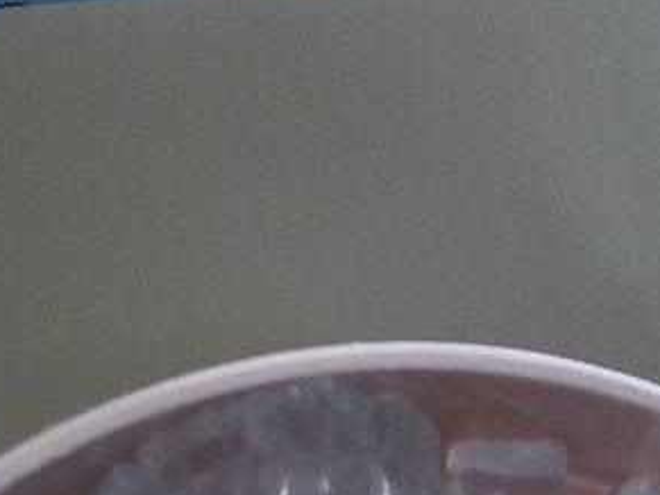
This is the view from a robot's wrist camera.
Estimate the camera's range to pixel (384, 257).
1) 23.8 centimetres
2) 11.9 centimetres

1) 23.8 centimetres

How far would I have to move to get from pixel (611, 271) to pixel (608, 139) in a straight line?
1) 3.0 centimetres
2) 4.9 centimetres

1) 3.0 centimetres

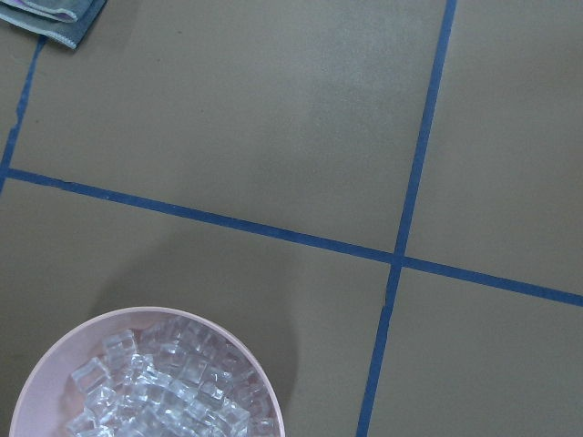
Estimate the camera's range to pixel (51, 307).
1) 41.0 centimetres
2) 119.2 centimetres
3) 203.4 centimetres
4) 69.9 centimetres

1) 41.0 centimetres

How far would I have to move to get from pixel (425, 342) to pixel (206, 404) in a straight line?
1) 4.9 centimetres
2) 12.7 centimetres
3) 7.9 centimetres
4) 20.3 centimetres

4) 20.3 centimetres

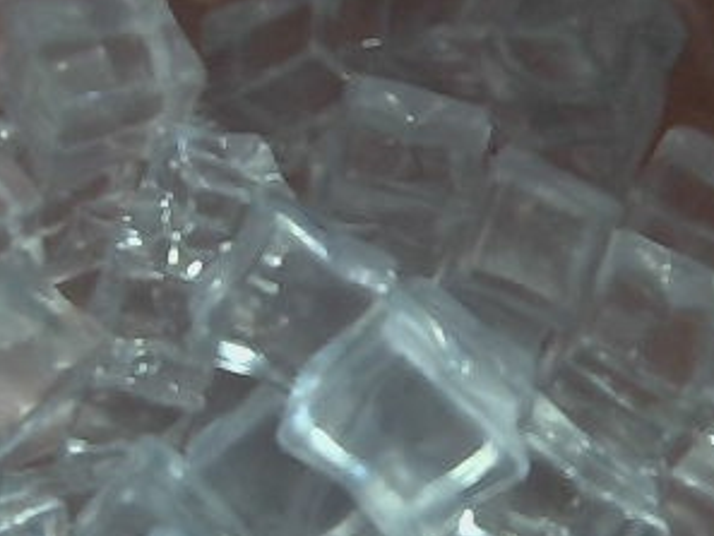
Estimate the camera's range to pixel (551, 474).
1) 3.5 centimetres
2) 16.1 centimetres
3) 34.6 centimetres
4) 7.5 centimetres

2) 16.1 centimetres

How far would I have to move to get from pixel (491, 525) to pixel (681, 263) in a straight line?
1) 4.8 centimetres
2) 9.5 centimetres

1) 4.8 centimetres

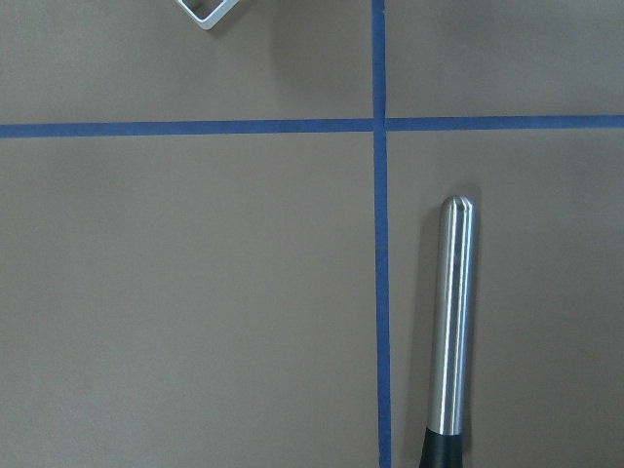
Estimate the camera's range to pixel (545, 437).
1) 281.4 centimetres
2) 140.9 centimetres
3) 70.6 centimetres
4) 35.4 centimetres

4) 35.4 centimetres

How far would I have to move to get from pixel (229, 403) to pixel (498, 20) in a straight line?
1) 35.6 centimetres
2) 66.3 centimetres

1) 35.6 centimetres

